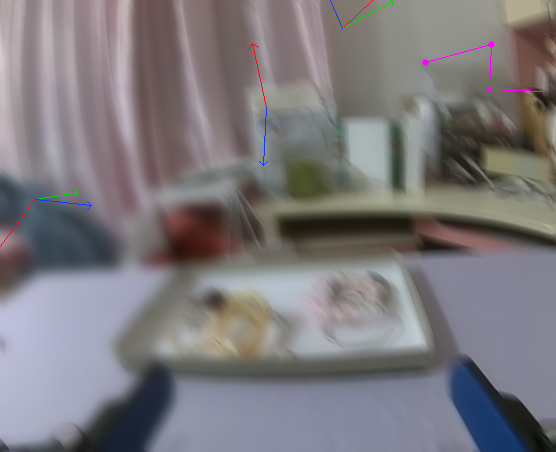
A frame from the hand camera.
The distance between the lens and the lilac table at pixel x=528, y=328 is 10 inches.
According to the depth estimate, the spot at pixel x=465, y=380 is 3 inches from the camera.
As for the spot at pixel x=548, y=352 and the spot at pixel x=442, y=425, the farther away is the spot at pixel x=548, y=352.
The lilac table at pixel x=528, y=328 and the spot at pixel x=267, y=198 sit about 26 inches from each other.
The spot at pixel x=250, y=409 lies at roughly 9 inches from the camera.
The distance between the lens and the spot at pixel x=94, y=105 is 42 inches.
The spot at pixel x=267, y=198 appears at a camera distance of 32 inches.
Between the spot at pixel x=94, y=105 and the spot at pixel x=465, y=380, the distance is 54 inches.
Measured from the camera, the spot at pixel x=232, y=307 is 13 inches away.
